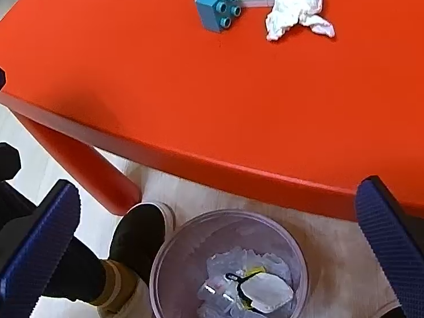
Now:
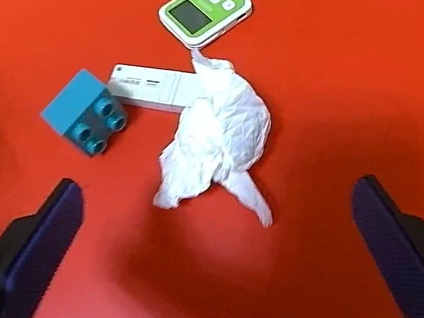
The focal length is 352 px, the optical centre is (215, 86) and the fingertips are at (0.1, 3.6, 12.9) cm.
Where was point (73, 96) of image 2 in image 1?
out of view
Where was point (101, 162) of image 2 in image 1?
[227, 34]
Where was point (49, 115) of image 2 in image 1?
[201, 0]
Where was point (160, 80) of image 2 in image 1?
out of view
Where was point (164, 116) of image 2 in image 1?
[261, 8]
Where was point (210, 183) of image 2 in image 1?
[297, 22]
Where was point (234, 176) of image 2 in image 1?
[310, 15]
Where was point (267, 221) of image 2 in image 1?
[331, 32]
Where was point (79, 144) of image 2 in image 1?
[218, 16]
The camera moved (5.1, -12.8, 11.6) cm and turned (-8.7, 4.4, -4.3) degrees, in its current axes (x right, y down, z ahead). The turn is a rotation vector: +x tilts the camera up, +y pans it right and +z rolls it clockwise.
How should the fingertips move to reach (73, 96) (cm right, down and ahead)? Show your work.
Same point in image 1: out of view, so can't triangulate
Estimated depth ≈ 15.6 cm
Right of the camera ≈ -6.7 cm
Down from the camera ≈ 0.4 cm
From the fingertips = (right, down, depth) - fingertips = (-6.7, 0.4, 15.6) - (0.1, 3.6, 12.9) = (-6.8, -3.2, 2.7) cm
Would the fingertips close on that exact spot? no
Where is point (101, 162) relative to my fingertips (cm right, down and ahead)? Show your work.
Same point in image 1: (227, 34)
Lens distortion: small
Without the rotation = (227, 34) rotated by (8.7, -4.4, 4.3) degrees = (206, -22)
Parallax in y = -22 - 162 = -184 px
Pixels from centre = -22 - 86 = -108 px
Depth = (focal length * move down - pixels from centre * move ahead) / parallax = (352 * (-12.8) - (-108) * 11.6) / (-184) = (-4505.6 - (-1252.8)) / (-184) = -3252.8 / (-184) = 17.7 cm
Right of the camera ≈ -6.1 cm
Down from the camera ≈ 4.0 cm
From the fingertips = (right, down, depth) - fingertips = (-6.1, 4.0, 17.7) - (0.1, 3.6, 12.9) = (-6.2, 0.4, 4.8) cm
Would the fingertips close on that exact spot? no
